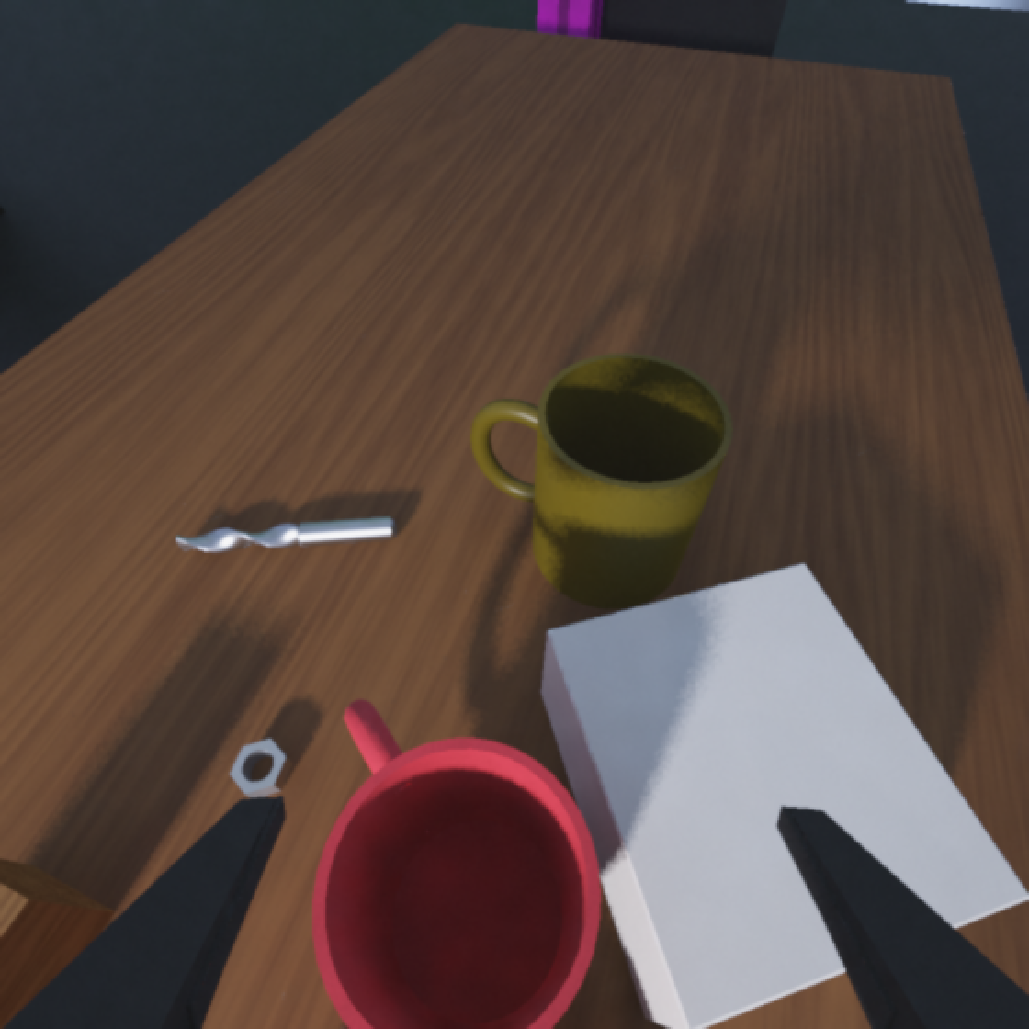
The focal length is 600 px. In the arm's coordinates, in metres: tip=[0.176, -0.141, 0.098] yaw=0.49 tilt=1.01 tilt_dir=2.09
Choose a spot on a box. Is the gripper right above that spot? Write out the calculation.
Box: pixel (715, 770)
Spot straight below the gripper: (525, 881)
Error right in the image ≈ 0.061 m
Error up in the image ≈ 0.025 m
Image right, in the arm's axes = (cos(yaw), sin(yaw)) = (cos(0.49), sin(0.49)) = (0.882, 0.471)
Image up, in the arm's axes = (-sin(yaw), cos(yaw)) = (-0.471, 0.882)
Move = error right × image right + error up × image up = 0.061 × (0.882, 0.471) + 0.025 × (-0.471, 0.882) = (0.042, 0.051) m
Goal = tip + move = (0.176, -0.141) + (0.042, 0.051) = (0.218, -0.090) m
Length of the move = √(0.042² + 0.051²) = 0.066 m
Lined up (within 0.02 m)? 0.066 ≥ 0.02, so no
